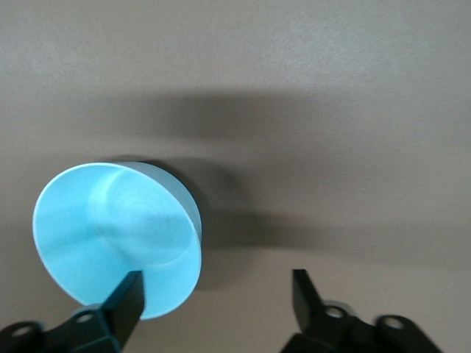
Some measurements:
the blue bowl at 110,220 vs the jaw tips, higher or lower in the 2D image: Higher
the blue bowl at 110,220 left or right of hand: Left
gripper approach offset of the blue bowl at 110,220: 3.0 inches
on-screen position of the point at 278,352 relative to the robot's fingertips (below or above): Below
